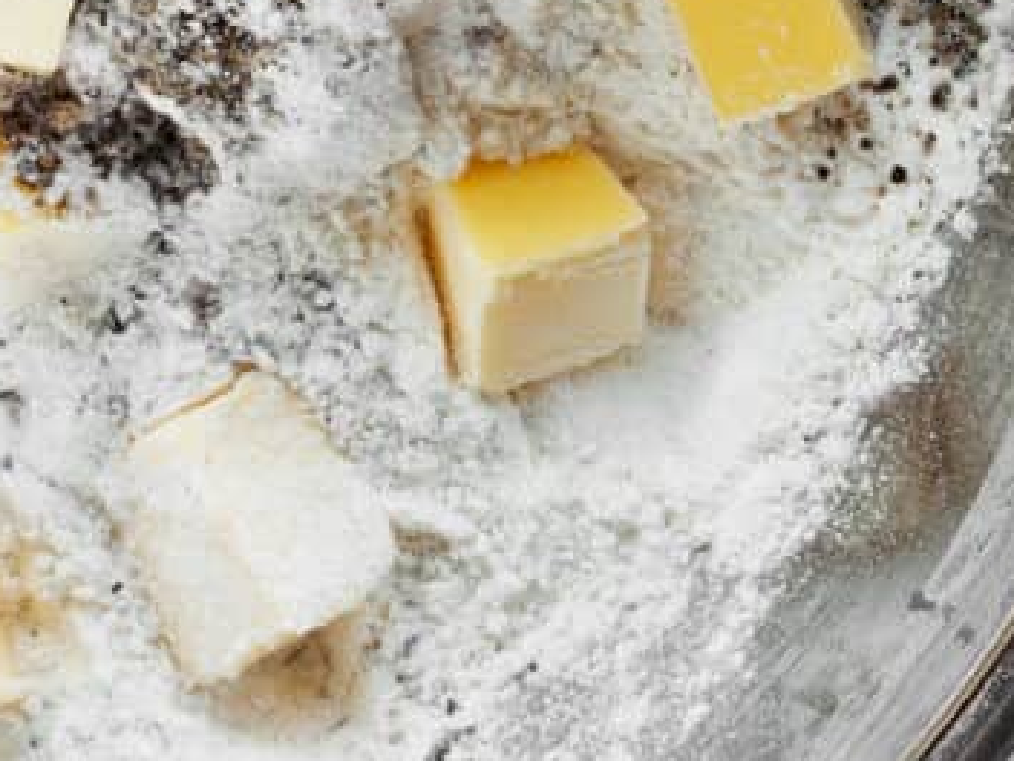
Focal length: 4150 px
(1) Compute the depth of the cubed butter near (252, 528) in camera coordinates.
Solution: Approx. 27.3 cm
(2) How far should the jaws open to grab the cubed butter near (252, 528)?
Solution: Approx. 1.7 cm
